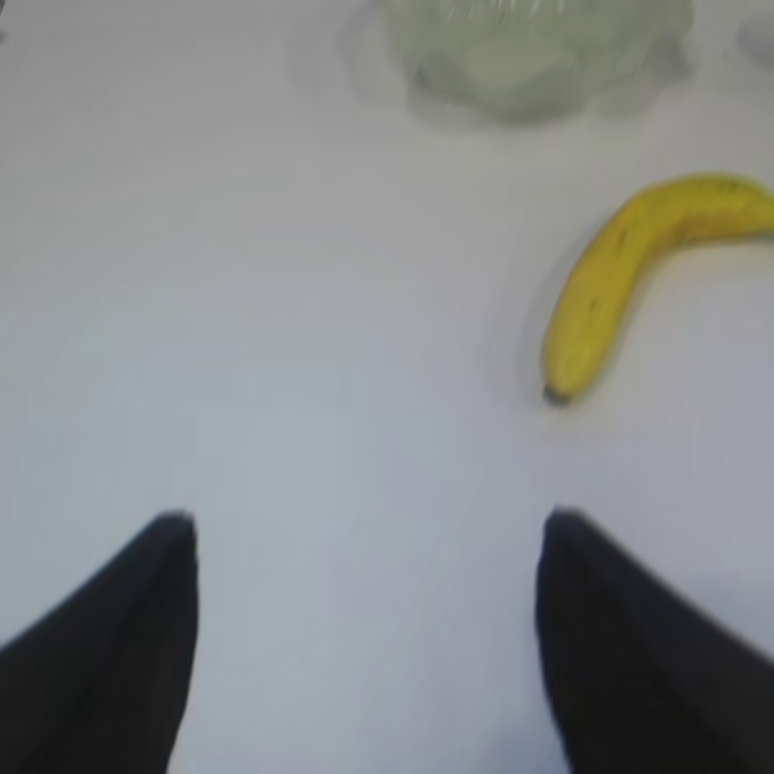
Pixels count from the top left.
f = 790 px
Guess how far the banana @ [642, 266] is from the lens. Depth: 42.2 centimeters.
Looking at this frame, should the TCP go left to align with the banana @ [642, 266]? no
